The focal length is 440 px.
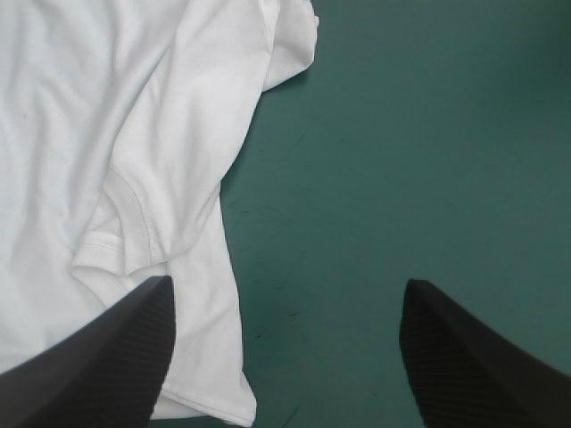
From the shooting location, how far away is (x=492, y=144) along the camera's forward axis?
402 millimetres

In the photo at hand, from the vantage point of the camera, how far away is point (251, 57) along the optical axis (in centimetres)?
39.2

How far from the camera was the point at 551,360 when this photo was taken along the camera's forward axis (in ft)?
1.197

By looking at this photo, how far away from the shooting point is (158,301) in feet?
0.346

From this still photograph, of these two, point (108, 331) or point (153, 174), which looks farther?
point (153, 174)

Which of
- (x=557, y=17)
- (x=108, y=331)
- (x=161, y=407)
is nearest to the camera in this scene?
(x=108, y=331)

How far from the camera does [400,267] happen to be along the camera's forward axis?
36.9cm

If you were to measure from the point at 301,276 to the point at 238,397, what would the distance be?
100mm

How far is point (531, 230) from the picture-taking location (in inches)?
15.28

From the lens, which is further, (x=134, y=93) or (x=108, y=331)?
(x=134, y=93)

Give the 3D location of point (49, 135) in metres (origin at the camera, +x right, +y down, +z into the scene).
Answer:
(-0.189, -0.047, 0.358)

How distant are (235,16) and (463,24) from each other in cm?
21.7

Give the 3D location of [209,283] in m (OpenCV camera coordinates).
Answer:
(-0.059, 0.070, 0.346)

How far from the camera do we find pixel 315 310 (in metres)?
0.354

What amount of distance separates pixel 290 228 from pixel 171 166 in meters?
0.110

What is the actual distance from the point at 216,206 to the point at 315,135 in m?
0.106

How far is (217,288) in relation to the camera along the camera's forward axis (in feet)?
1.136

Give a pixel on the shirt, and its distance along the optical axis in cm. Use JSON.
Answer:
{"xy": [108, 134], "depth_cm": 36.1}
